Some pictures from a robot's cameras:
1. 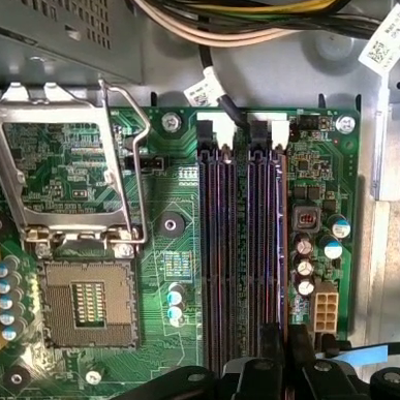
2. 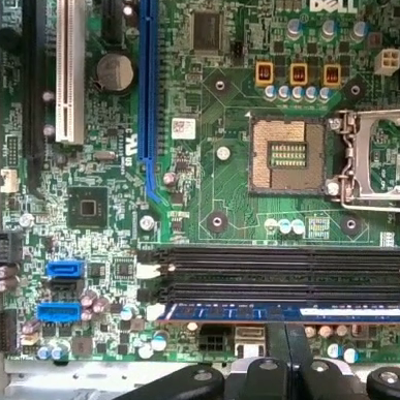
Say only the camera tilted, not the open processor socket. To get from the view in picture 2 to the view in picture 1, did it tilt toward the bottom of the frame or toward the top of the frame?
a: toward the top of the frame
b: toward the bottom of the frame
a
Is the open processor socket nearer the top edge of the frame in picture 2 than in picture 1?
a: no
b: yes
b
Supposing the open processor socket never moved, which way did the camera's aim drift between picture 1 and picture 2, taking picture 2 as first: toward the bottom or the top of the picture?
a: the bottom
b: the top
b
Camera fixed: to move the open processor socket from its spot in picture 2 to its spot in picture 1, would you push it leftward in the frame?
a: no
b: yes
b
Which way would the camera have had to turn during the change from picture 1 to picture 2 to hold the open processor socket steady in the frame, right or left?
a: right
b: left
a
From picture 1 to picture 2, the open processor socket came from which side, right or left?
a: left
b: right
a
